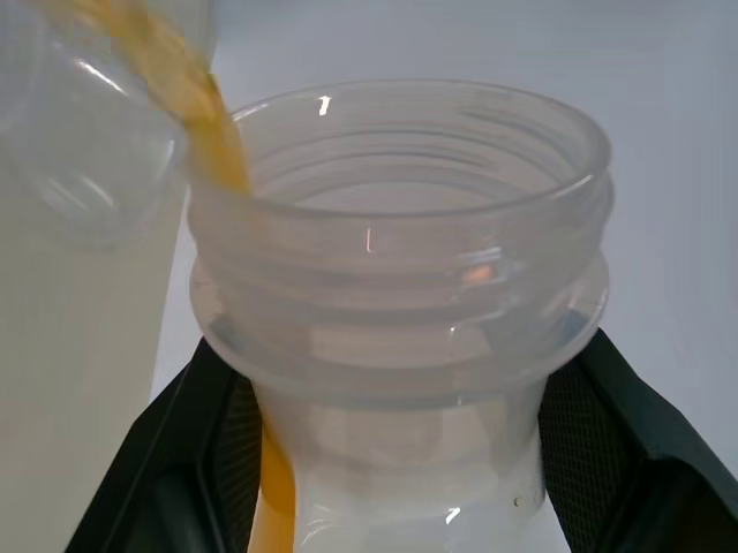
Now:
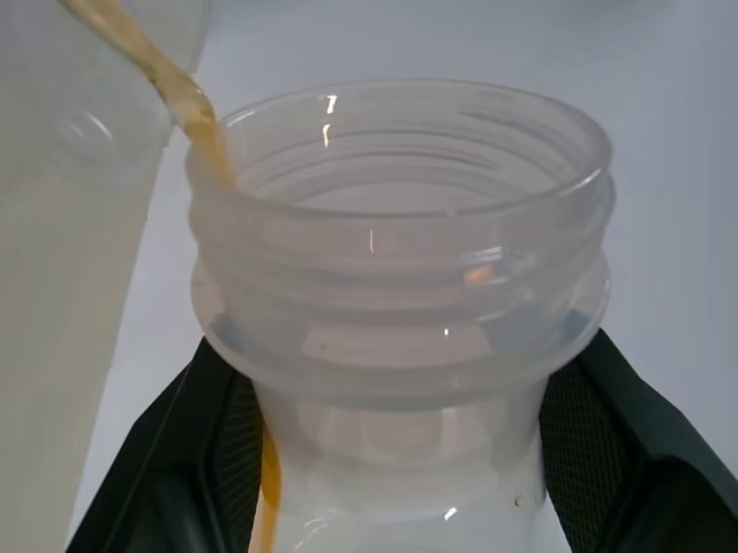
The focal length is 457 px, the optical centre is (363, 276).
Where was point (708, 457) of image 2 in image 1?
on the gripper
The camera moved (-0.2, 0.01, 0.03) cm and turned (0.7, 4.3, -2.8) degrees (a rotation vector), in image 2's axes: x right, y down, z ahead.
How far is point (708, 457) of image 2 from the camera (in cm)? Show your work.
Match in image 1: it moves with the camera, so can't triangulate
Estimated depth ≈ 5.9 cm
